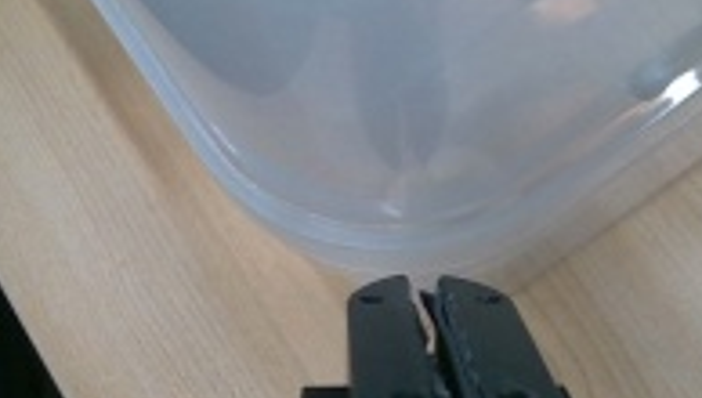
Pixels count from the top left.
The surface at (305, 302) — depth (millimeters)?

221 millimetres

What distance separates the surface at (222, 255) from the camera (millimeters)?

229 millimetres

Can you tell if the surface at (142, 298) is more than 300 millimetres away from the camera? Return a boolean.

False

Compute the depth of the surface at (128, 388) in camera coordinates. Use millimeters.

221 millimetres

The surface at (323, 374): more than 300 millimetres from the lens or not? Return a boolean.

False

What is the distance between the camera and the surface at (559, 287) (millimeters)?

212 millimetres

Quick one: depth of the surface at (602, 381) (millimeters)?

203 millimetres

